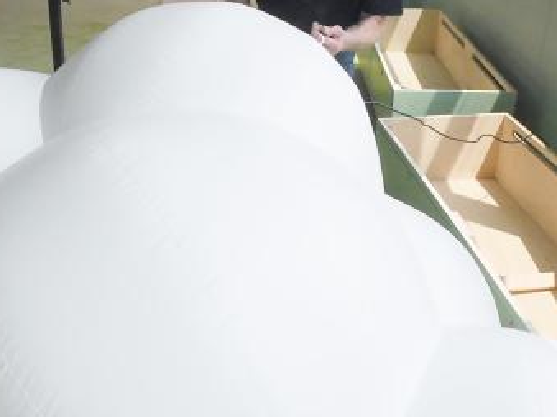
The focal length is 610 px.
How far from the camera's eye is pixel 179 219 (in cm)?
73

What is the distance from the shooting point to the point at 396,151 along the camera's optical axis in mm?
2350

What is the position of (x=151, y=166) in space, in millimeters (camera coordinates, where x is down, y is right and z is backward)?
(-57, -160, -764)

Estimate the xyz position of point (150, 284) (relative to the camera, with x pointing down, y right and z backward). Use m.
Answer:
(0.08, -0.14, -0.70)

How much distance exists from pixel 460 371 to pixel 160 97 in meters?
0.59

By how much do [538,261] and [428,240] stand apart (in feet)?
4.07

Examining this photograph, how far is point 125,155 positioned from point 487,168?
2.12m

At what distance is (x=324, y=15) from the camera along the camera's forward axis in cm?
236

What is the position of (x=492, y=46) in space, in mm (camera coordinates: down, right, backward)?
(-862, 1116, -3123)

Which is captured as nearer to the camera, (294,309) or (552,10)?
(294,309)

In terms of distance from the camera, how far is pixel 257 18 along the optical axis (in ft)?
3.71

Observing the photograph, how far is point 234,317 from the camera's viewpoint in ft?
2.28

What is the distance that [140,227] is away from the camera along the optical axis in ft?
2.38

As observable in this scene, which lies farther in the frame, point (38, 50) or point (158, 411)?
point (38, 50)

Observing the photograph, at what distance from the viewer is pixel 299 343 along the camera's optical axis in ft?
2.35

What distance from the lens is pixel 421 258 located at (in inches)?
42.3

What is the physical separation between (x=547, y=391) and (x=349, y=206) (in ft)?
1.10

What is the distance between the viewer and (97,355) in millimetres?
691

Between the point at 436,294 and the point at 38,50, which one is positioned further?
the point at 38,50

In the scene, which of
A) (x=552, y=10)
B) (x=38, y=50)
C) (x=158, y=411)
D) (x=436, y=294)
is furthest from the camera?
(x=38, y=50)

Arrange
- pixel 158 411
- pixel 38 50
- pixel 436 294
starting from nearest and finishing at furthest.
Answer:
pixel 158 411 → pixel 436 294 → pixel 38 50

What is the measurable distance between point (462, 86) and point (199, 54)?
255 centimetres

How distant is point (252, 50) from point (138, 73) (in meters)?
0.20
